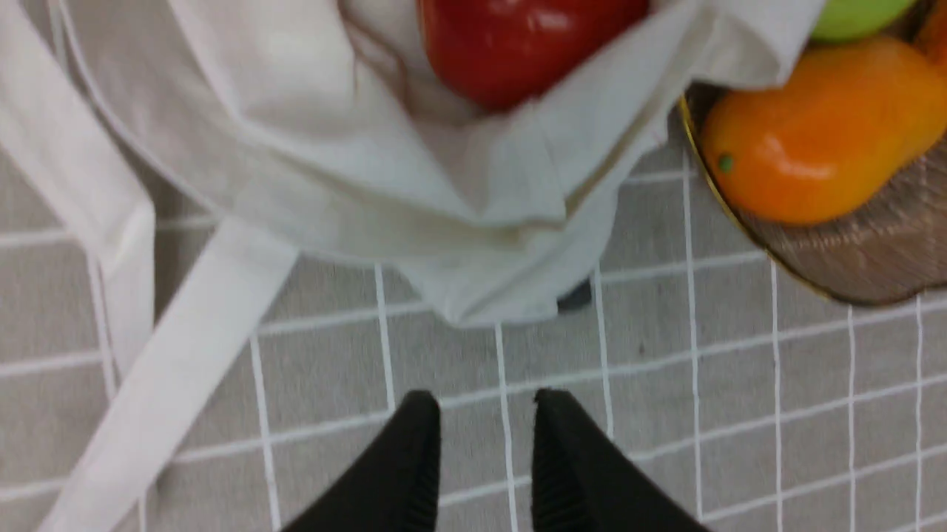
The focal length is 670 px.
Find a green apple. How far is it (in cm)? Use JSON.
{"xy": [846, 24], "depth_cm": 25.1}
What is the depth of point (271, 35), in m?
0.22
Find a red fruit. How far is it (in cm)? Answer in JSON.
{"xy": [507, 45], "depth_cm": 20.2}
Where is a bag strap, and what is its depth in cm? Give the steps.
Pixel: (57, 145)
Opposite edges: (42, 197), (121, 155)
Size in the image = sqrt((121 - 42)**2 + (197 - 155)**2) = 89 px
Real size ~ 2.9 cm
Depth = focal length * real size / size in the image = 670 * 2.9 / 89 = 21.8 cm
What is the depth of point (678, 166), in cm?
29.9
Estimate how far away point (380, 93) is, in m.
0.21
